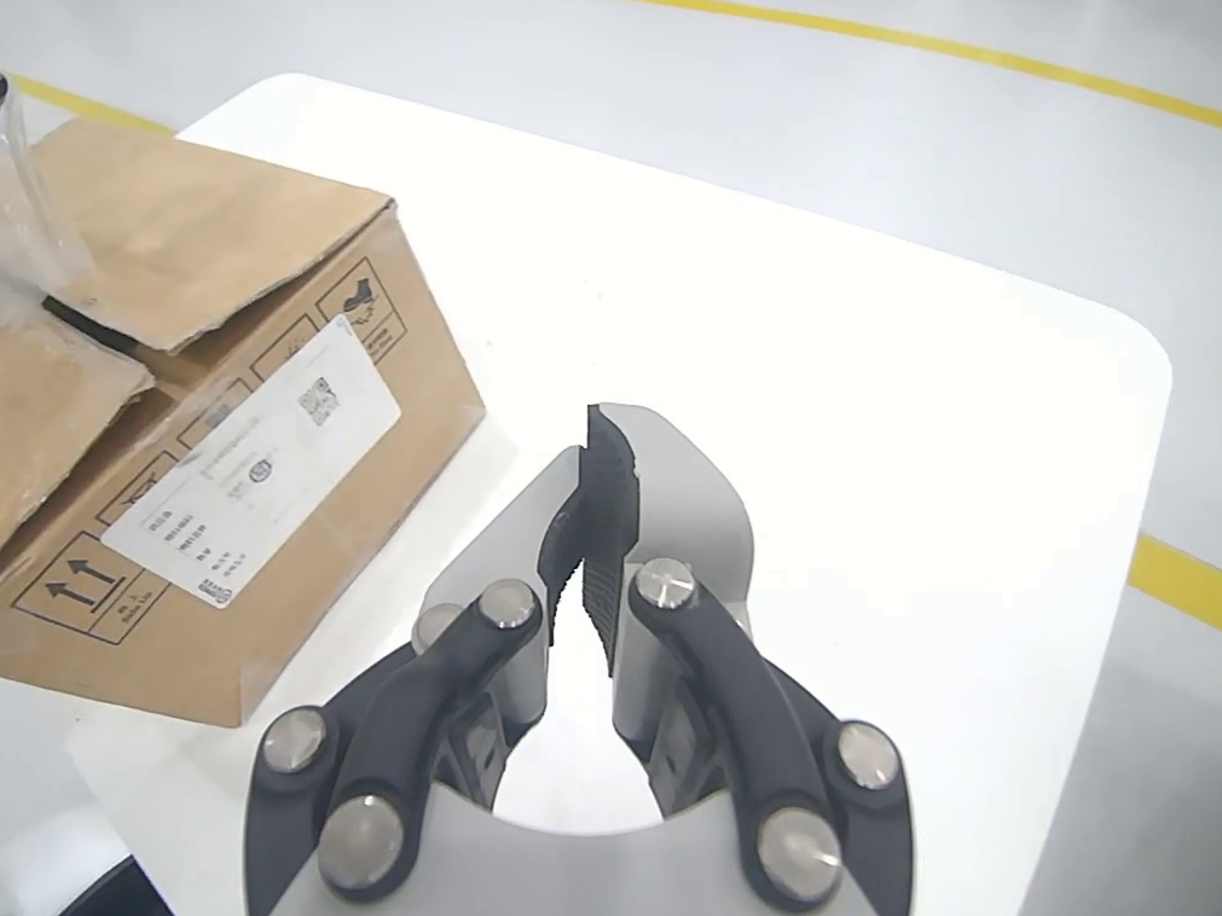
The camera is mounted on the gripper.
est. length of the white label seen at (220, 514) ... 13 cm.
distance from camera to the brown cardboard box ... 21 cm.
